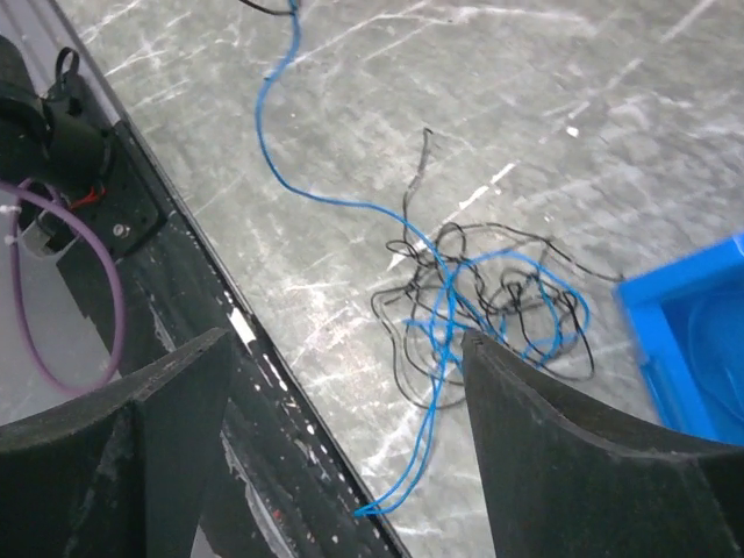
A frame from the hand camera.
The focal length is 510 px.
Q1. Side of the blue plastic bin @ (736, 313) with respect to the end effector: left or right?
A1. Right

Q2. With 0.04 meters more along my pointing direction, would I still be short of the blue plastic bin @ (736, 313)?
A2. Yes

